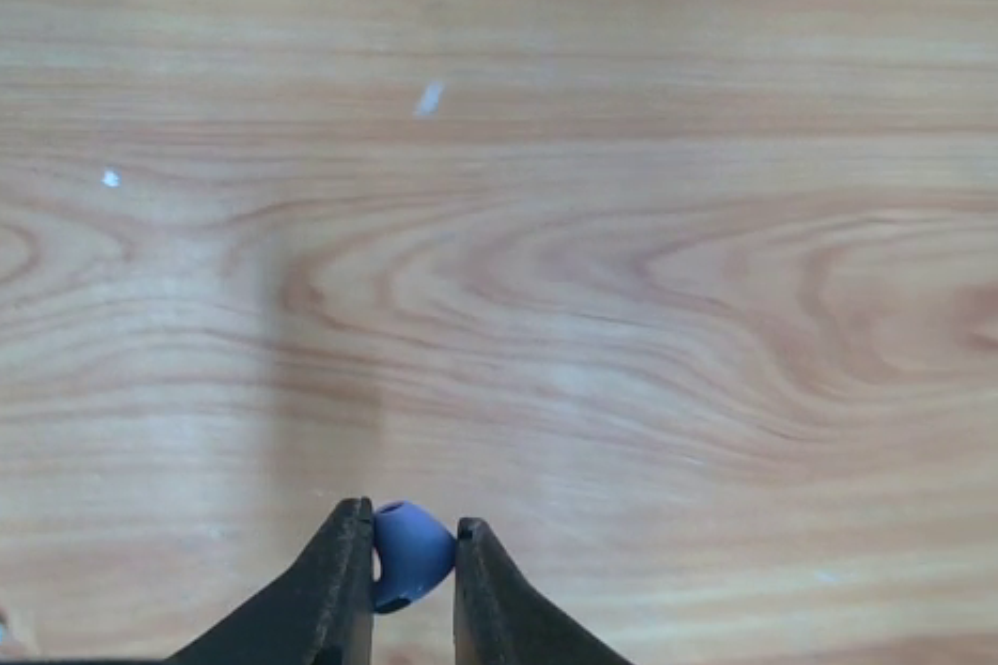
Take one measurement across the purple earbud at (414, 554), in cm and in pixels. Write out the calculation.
True size ≈ 1.7 cm
Edges: (414, 505), (414, 601)
Apparent size = 601 - 505 = 96 px
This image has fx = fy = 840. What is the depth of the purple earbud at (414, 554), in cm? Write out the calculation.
Distance from the camera = focal length · true size / apparent size = 840 · 1.7 / 96 = 14.9 cm
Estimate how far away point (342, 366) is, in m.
0.180
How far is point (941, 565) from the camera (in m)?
0.214
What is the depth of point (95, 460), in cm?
18.0
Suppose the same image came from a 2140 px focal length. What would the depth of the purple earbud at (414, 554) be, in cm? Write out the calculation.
Distance from the camera = focal length · true size / apparent size = 2140 · 1.7 / 96 = 37.9 cm
